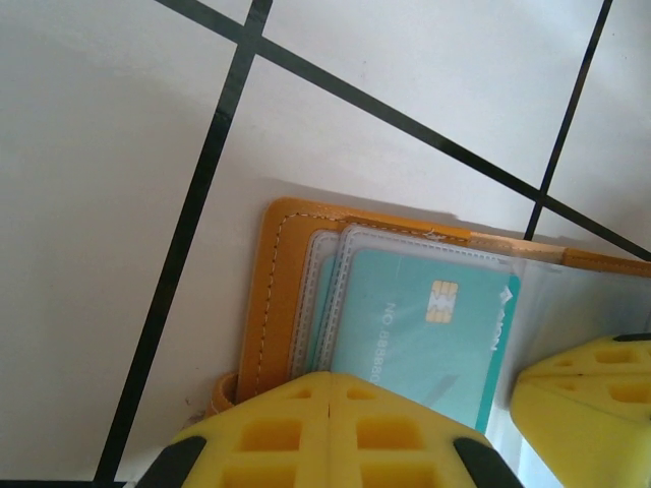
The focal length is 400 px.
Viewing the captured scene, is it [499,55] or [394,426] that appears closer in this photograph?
[394,426]

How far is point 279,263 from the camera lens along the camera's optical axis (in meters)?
0.090

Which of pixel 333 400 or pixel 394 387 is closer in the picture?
pixel 333 400

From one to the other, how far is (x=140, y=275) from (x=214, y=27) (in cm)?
5.2

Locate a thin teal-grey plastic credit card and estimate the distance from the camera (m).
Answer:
[417,336], 0.103 m

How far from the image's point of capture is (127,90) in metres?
0.076

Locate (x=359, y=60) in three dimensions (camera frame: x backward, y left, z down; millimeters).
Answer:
(-94, -8, -44)

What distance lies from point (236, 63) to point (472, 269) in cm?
7.7

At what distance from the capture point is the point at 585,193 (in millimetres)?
136

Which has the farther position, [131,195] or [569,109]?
[569,109]

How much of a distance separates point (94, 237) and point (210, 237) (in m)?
0.022

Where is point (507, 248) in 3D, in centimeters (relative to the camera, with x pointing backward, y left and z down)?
(-12.0, -5.5, 0.1)

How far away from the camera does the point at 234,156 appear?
3.38 inches

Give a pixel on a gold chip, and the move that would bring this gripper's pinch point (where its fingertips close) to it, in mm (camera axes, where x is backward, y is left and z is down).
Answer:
(441, 302), offset (-11, -29, -20)

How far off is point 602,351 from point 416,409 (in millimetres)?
88

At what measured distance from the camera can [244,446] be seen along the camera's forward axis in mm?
69

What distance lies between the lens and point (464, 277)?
0.107 m

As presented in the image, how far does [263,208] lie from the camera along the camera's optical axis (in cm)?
9.0

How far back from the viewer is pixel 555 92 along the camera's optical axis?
0.123 metres
